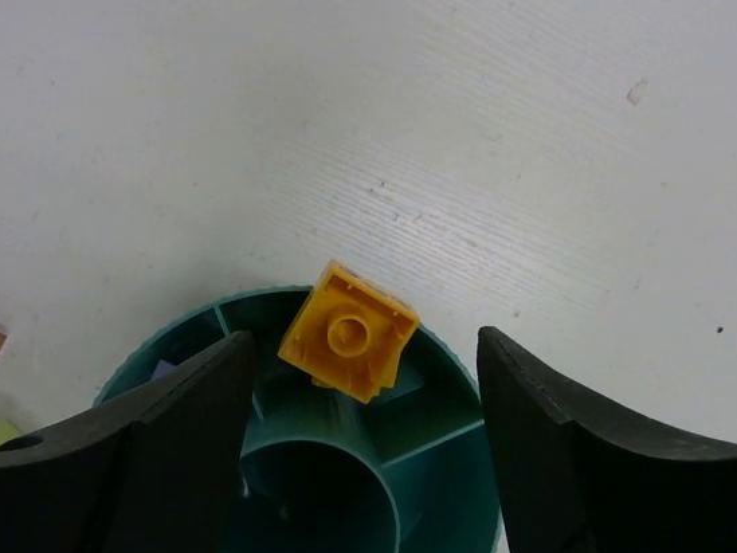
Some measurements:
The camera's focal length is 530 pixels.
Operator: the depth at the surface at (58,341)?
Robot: 25.9 centimeters
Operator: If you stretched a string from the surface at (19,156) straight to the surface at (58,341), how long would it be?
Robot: 9.1 centimeters
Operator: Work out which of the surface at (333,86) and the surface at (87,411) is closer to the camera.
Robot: the surface at (87,411)
